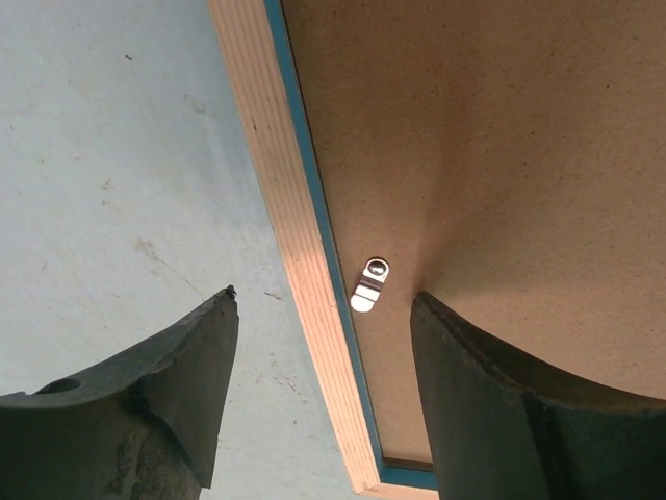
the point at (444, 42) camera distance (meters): 0.11
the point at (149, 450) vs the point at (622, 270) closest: point at (149, 450)
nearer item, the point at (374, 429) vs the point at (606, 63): point at (606, 63)
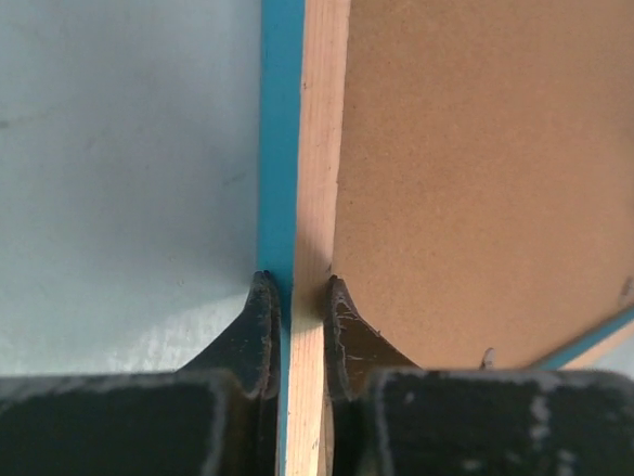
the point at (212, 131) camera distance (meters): 0.13
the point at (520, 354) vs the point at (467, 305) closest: point at (467, 305)
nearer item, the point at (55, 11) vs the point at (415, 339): point at (55, 11)
